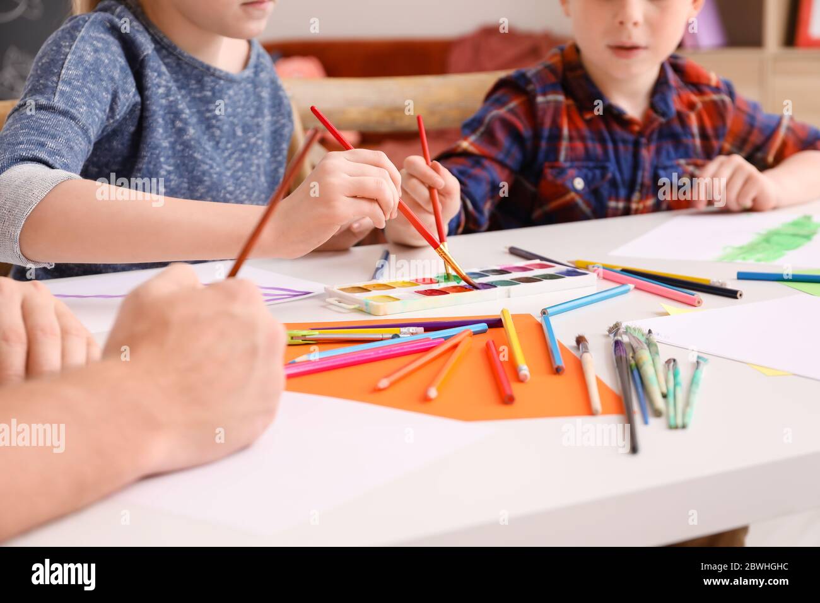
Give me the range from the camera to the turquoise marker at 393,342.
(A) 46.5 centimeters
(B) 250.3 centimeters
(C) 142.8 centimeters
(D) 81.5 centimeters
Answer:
(D)
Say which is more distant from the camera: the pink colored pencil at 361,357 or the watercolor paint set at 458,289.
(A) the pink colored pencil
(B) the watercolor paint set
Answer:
(B)
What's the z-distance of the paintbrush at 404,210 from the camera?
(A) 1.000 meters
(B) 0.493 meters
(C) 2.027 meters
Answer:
(A)
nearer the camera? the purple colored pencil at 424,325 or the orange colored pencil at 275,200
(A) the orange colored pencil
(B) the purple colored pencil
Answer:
(A)
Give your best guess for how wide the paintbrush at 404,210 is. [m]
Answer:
0.006 meters
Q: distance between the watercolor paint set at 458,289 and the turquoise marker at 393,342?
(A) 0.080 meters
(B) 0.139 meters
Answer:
(B)
